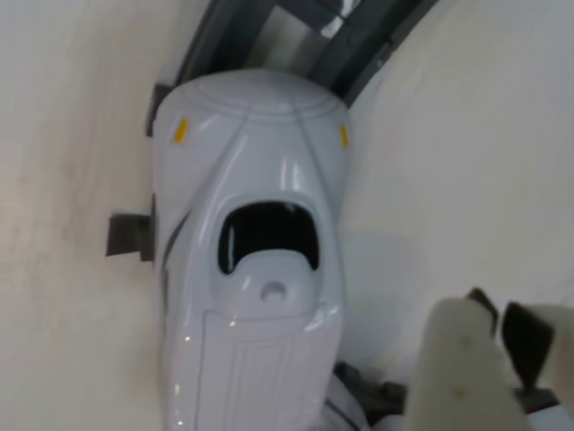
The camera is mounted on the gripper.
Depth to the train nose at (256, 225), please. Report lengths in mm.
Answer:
~171 mm
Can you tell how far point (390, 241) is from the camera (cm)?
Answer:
~30.4 cm
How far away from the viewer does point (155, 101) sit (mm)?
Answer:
~208 mm
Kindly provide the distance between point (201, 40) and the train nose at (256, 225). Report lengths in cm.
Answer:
~6.9 cm
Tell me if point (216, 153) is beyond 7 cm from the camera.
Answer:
yes
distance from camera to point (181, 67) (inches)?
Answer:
~8.0 in
